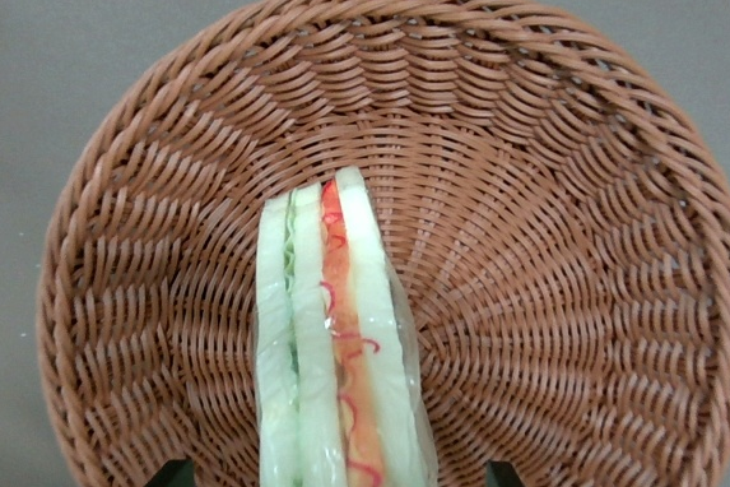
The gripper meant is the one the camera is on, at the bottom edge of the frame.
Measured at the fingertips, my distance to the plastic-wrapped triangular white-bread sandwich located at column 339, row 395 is 0.030 m.
